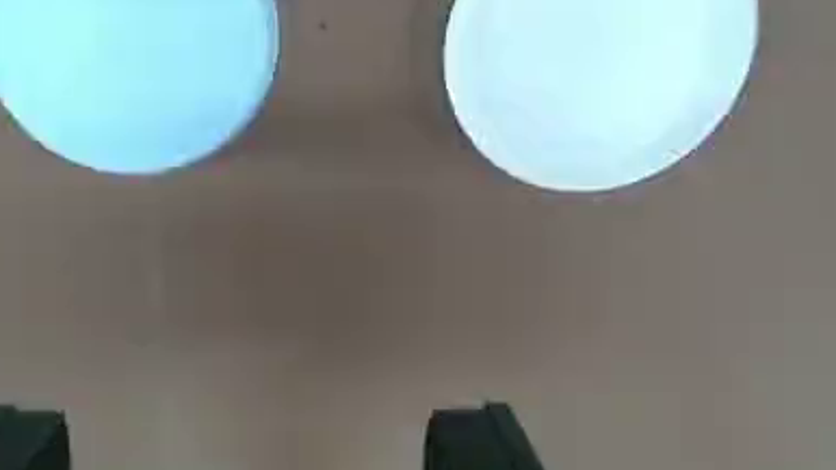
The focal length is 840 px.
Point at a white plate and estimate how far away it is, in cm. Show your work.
Location: (598, 46)
Edges: (447, 37), (754, 37)
Size in pixels = 754 - 447 = 307 px
Actual size ≈ 17.8 cm
Depth = focal length × actual size / size in pixels = 840 × 17.8 / 307 = 48.7 cm
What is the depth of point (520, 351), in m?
0.599
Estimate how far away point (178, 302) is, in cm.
58.2
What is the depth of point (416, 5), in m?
0.503
